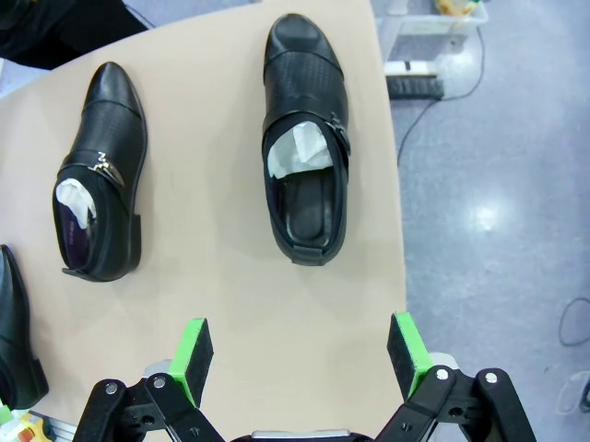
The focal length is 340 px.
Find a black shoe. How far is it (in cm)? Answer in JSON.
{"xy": [304, 77], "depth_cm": 29.9}
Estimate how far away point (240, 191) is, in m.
0.37
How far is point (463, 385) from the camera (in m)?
0.09
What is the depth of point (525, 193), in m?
1.16
